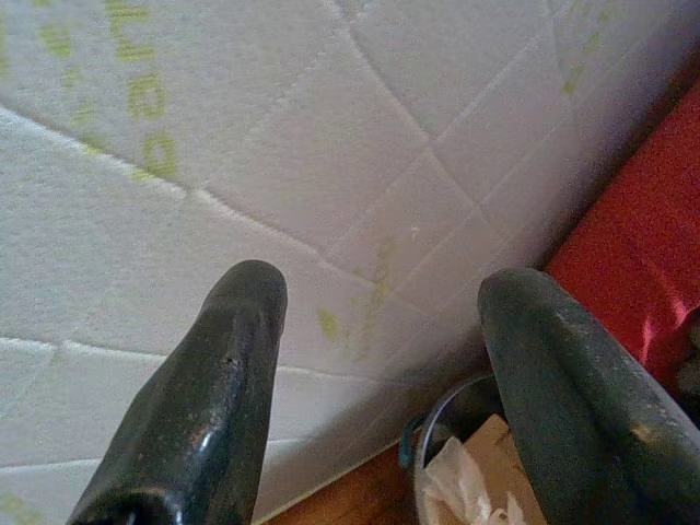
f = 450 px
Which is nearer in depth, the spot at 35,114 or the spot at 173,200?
The spot at 35,114

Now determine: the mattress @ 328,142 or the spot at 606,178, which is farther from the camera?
The spot at 606,178

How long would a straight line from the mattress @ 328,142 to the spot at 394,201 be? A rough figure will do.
3 inches

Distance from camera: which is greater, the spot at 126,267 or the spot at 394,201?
The spot at 394,201

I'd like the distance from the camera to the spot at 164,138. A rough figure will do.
7 inches

